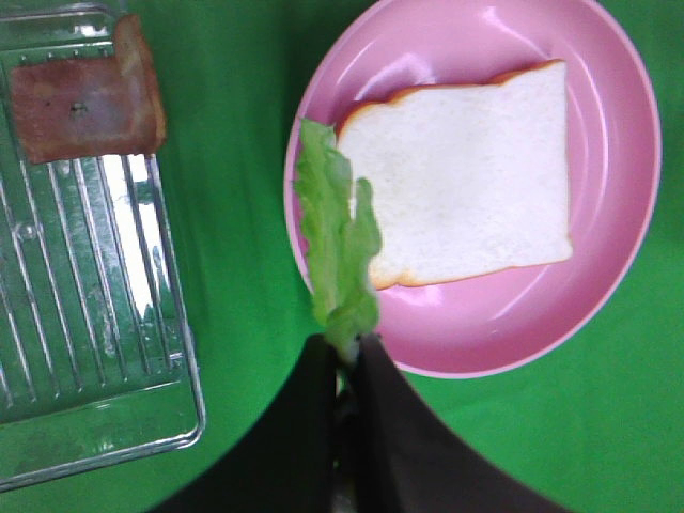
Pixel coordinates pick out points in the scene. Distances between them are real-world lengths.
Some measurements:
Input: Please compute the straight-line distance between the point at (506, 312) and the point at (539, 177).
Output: 0.085 meters
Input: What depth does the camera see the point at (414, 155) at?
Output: 0.257 meters
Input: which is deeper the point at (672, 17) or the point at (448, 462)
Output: the point at (672, 17)
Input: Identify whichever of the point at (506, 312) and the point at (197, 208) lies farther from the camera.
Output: the point at (506, 312)
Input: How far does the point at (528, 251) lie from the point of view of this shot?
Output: 0.284 meters
